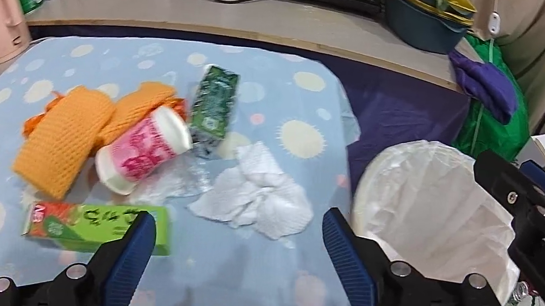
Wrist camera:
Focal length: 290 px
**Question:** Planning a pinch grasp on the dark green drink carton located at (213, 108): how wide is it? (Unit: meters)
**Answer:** 0.048 meters

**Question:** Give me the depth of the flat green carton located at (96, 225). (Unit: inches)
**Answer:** 9.3 inches

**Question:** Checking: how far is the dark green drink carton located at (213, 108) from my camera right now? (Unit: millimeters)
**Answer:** 324 millimeters

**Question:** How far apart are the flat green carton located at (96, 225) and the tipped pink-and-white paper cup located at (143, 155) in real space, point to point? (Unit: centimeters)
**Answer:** 8.1 centimeters

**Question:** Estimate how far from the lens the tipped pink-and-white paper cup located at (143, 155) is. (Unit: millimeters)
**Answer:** 255 millimeters

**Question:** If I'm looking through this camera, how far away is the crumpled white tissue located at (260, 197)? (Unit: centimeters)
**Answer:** 28.1 centimeters

